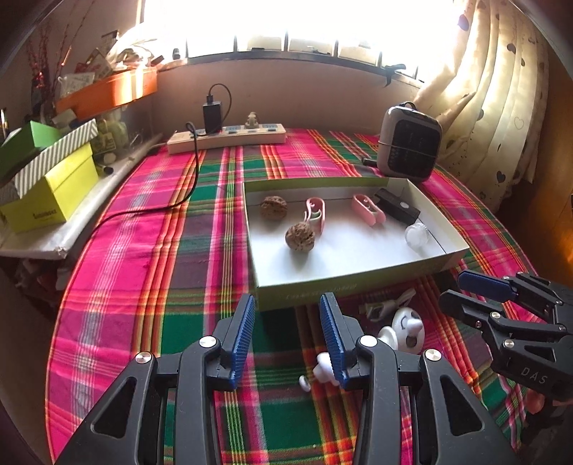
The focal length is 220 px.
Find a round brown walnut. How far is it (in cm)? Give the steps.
Location: (299, 238)
Endpoints: (293, 225), (307, 252)
Size in pixels = sqrt((307 - 293)^2 + (252 - 225)^2) = 30 px
Physical size: about 2.8 cm
Distance = focal length * physical size / size in pixels = 220 * 2.8 / 30 = 20.5 cm
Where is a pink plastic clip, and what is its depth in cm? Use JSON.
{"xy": [362, 205], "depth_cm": 25.3}
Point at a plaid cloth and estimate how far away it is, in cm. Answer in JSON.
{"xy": [154, 281], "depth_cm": 18.3}
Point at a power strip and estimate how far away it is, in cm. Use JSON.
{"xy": [265, 134], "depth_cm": 41.3}
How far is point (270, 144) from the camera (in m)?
0.43
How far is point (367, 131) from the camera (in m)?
0.59
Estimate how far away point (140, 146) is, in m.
0.44
